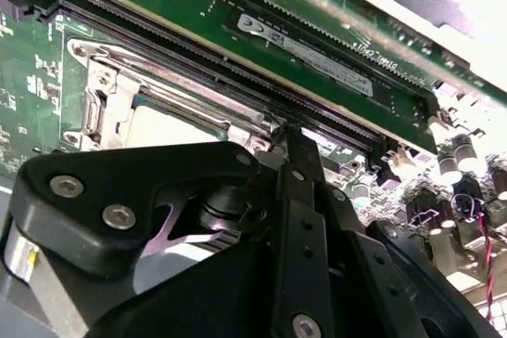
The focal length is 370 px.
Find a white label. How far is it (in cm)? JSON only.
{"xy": [247, 24], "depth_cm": 11.0}
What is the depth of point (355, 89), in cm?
11.6
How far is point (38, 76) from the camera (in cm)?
16.0
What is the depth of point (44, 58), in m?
0.153
